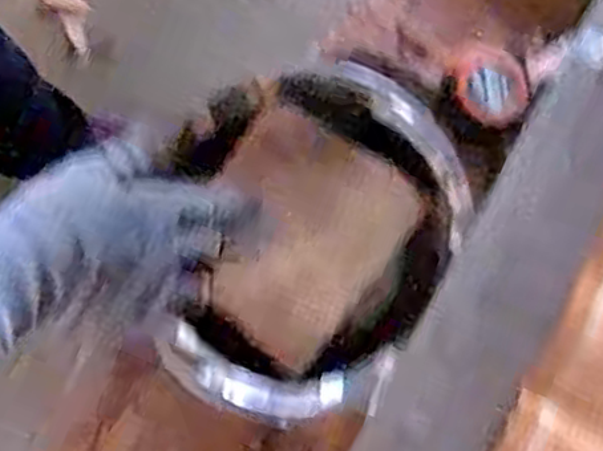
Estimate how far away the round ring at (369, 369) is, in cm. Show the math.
Edge pixels: (413, 95), (238, 413)
Physical size ≈ 22.0 cm
Apparent size = √((413 - 238)² + (413 - 95)²) = 363 px
Focal length ≈ 880 px
Depth = focal length · physical size / apparent size = 880 · 22.0 / 363 = 53.3 cm
